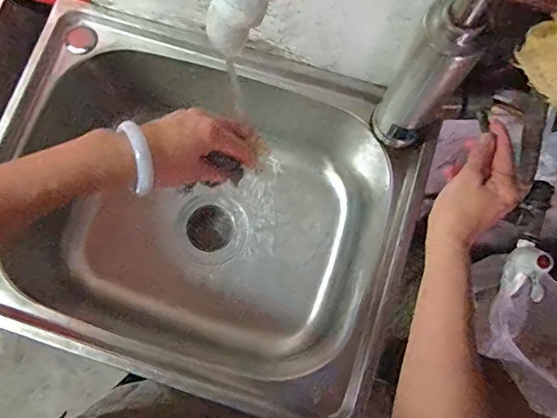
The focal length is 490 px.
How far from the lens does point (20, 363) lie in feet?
4.18

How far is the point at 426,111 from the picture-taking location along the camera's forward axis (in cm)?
48.6

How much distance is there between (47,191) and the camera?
344 millimetres

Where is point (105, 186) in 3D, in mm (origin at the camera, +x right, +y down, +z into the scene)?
(-261, -34, 727)

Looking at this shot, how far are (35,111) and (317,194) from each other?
1.322 ft

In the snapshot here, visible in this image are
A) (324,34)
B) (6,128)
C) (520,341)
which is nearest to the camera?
(324,34)

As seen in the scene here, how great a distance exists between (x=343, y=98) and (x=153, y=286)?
0.39m

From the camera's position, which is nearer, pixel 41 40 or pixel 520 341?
pixel 41 40

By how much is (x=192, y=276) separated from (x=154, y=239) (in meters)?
0.08

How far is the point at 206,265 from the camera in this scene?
73.5 centimetres

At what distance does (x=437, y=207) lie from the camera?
1.503ft

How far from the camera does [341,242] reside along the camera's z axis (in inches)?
27.42

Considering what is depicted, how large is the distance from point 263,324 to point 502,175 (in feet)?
1.31

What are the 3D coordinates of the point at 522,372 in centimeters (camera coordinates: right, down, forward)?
(40.9, 27.5, 82.8)

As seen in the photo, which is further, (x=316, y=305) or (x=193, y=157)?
(x=316, y=305)

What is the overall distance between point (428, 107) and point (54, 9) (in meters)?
0.46

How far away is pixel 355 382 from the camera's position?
1.691 feet

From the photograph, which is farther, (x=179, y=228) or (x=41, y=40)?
(x=179, y=228)

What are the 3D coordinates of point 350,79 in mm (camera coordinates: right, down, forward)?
(84, -152, 578)

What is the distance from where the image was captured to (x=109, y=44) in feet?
1.98

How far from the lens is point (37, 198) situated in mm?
340

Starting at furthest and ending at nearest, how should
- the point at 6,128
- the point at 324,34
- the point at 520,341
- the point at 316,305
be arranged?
1. the point at 520,341
2. the point at 316,305
3. the point at 6,128
4. the point at 324,34

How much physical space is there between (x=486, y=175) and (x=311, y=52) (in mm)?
234
